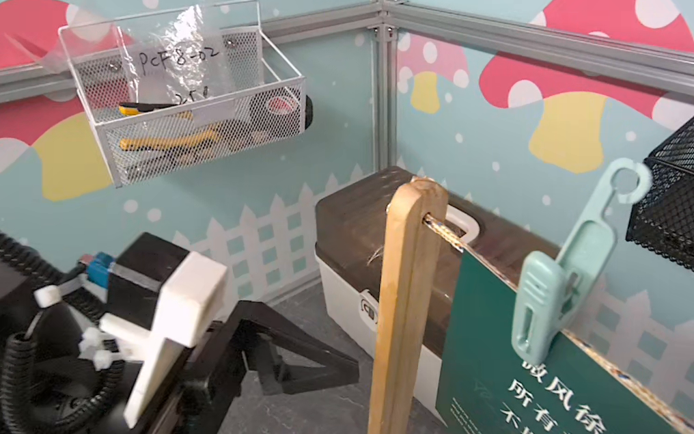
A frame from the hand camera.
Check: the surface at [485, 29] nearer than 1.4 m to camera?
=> yes
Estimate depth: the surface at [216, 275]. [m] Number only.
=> 0.22
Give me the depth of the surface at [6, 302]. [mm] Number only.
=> 215
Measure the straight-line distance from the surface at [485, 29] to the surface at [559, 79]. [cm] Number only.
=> 12
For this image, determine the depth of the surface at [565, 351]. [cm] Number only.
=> 19
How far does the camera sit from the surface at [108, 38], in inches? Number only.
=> 22
